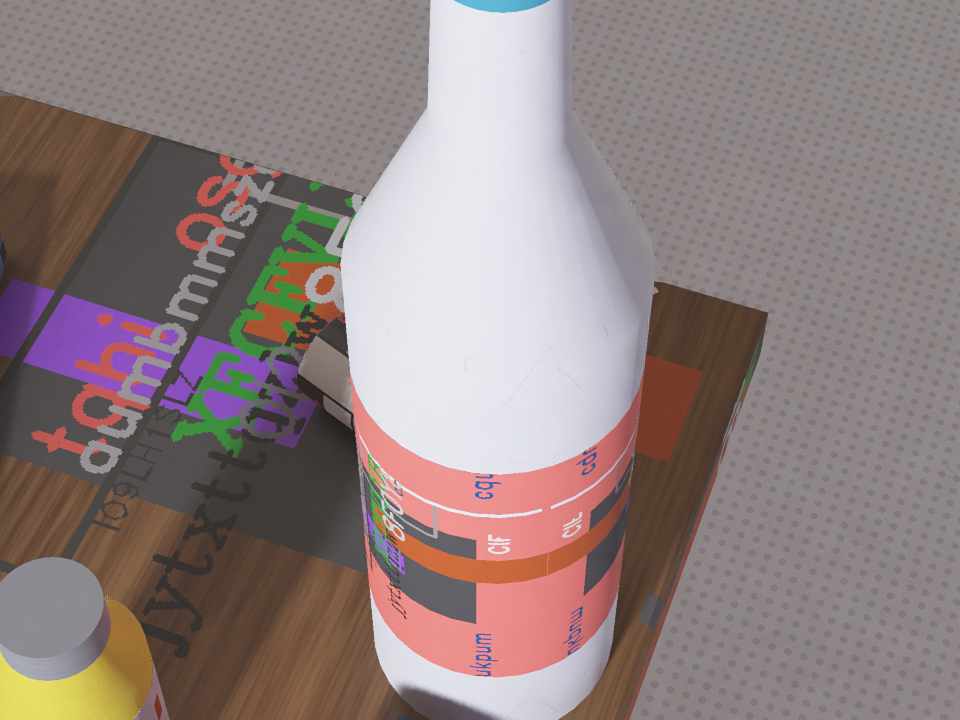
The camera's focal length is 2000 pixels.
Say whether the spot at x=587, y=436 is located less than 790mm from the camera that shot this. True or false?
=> true
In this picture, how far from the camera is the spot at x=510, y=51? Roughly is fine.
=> approx. 404mm
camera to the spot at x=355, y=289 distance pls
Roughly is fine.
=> approx. 472mm
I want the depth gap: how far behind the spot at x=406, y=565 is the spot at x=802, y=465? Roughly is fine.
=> approx. 843mm
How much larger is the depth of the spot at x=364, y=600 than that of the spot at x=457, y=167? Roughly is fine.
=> approx. 205mm
